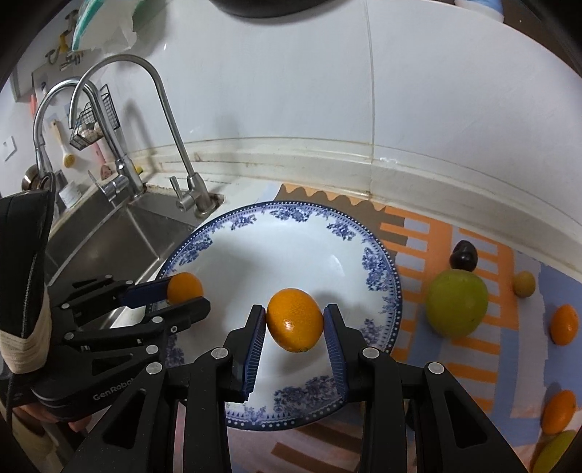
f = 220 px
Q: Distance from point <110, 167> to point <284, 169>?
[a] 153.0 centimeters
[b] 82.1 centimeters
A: b
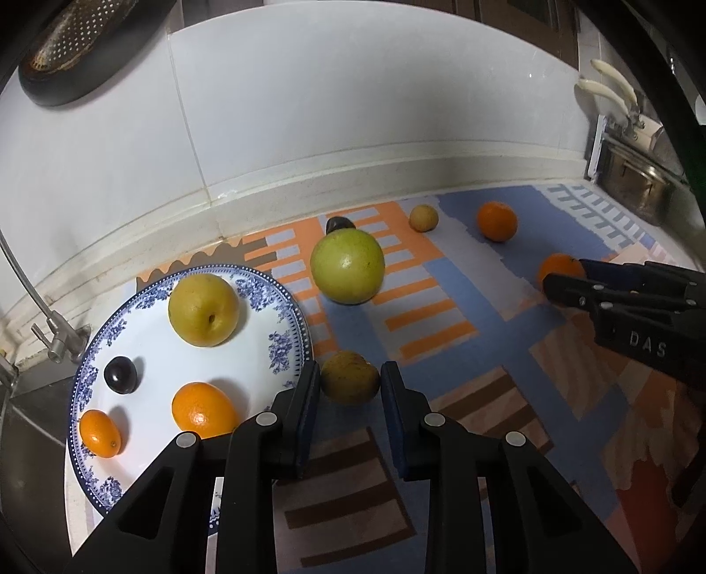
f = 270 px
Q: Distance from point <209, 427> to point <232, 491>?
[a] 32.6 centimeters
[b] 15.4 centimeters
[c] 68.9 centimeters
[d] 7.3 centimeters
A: d
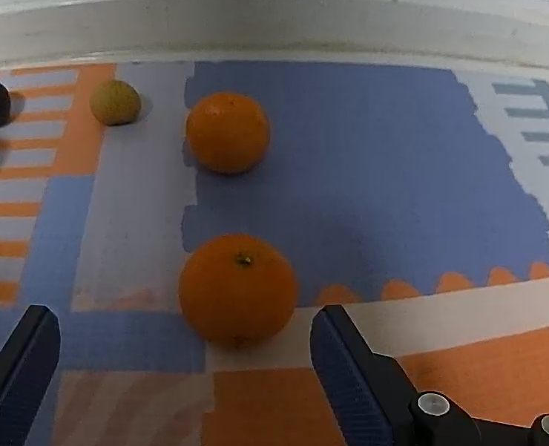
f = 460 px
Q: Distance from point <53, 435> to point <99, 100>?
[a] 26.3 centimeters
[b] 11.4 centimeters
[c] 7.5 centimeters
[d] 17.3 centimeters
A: d
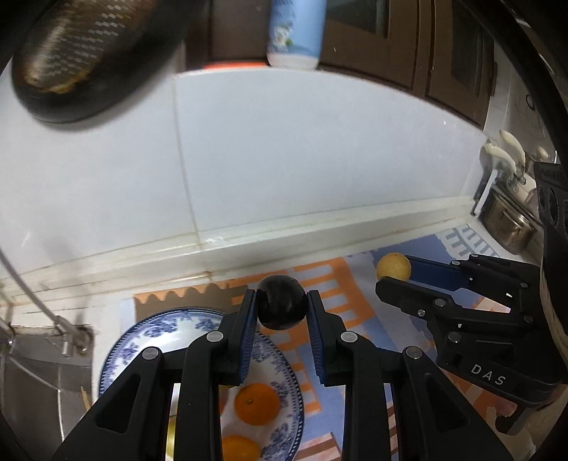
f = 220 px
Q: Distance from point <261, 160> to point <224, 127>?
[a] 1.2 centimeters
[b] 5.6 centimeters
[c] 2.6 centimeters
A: b
